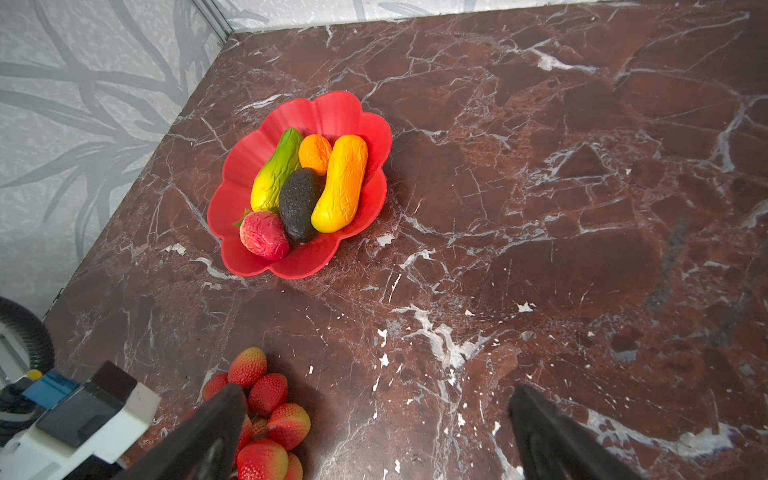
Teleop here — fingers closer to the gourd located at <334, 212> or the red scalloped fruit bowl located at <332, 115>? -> gourd
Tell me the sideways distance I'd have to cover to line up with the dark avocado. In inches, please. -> 3 left
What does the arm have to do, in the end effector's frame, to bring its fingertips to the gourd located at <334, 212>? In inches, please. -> 2 left; 1 down; 9 forward
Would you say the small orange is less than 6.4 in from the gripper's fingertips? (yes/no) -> no
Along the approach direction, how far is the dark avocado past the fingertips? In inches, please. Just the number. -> 10
